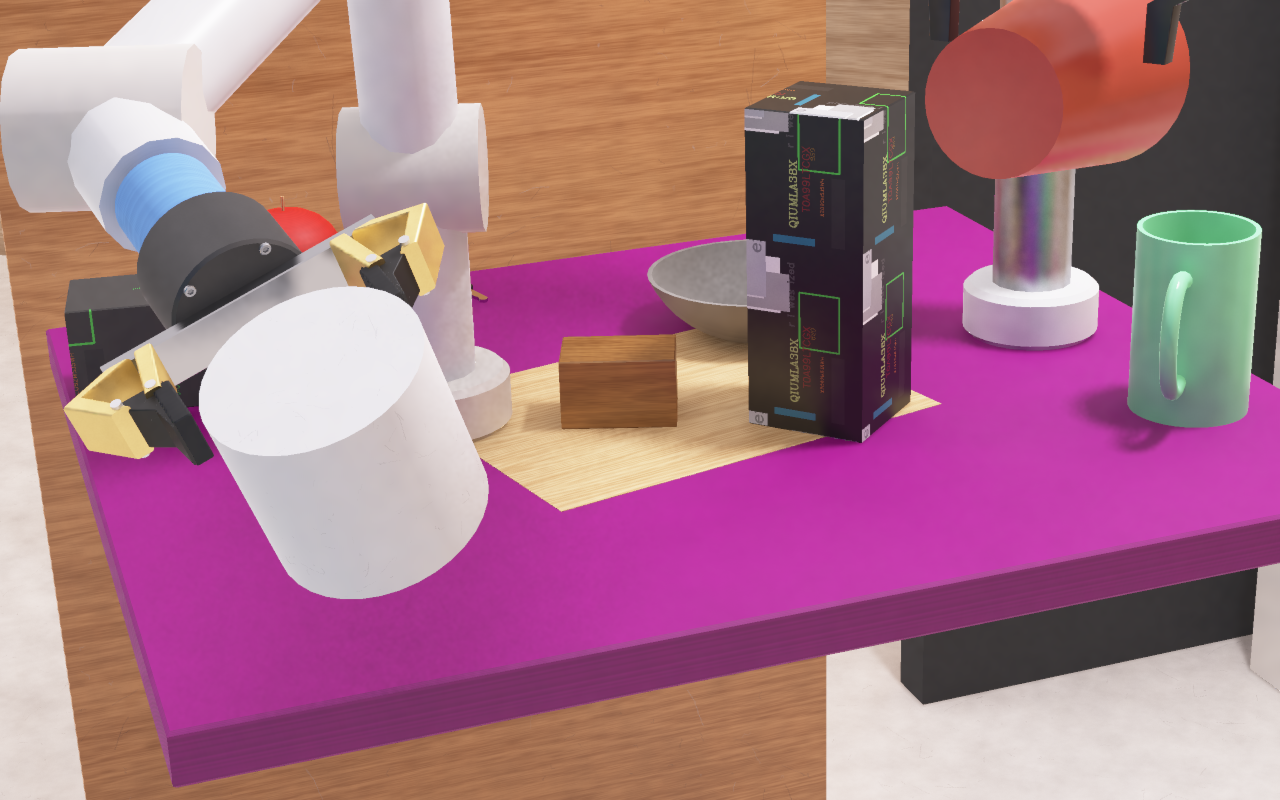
The scene depth at the mug at 1193,317 is 1.24 m.
The vector from the spot at pixel 725,599 to the mug at 1193,317 has a length of 0.35 m.
As far as I can tell, the cup at 1053,88 is 0.86 m from the camera.
The distance from the camera to the box at 829,257 is 1.22 m.
In this image, the depth of the block at 618,381 is roughly 1.28 m.
